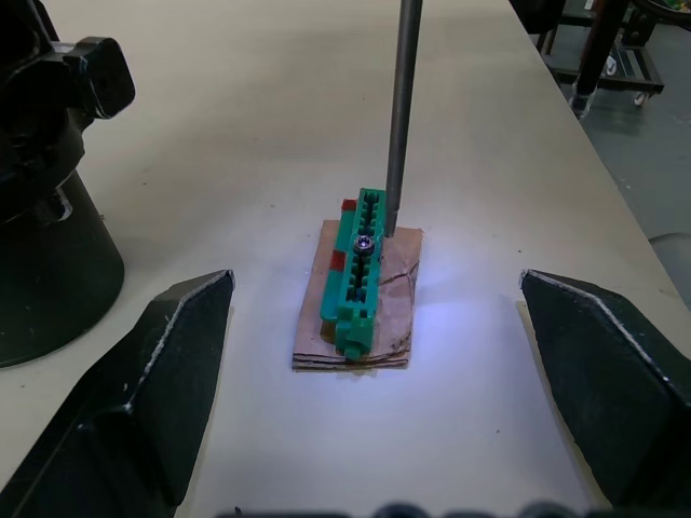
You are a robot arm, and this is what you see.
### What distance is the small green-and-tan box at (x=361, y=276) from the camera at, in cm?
9.8 centimetres.

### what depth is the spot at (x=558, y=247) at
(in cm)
12.0 centimetres.

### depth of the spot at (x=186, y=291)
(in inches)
3.2 inches.

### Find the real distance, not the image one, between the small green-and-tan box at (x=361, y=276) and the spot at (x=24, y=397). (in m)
0.078 metres.

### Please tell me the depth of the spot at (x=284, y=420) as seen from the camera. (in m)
0.086 metres.

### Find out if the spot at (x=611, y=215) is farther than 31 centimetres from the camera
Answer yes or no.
No.

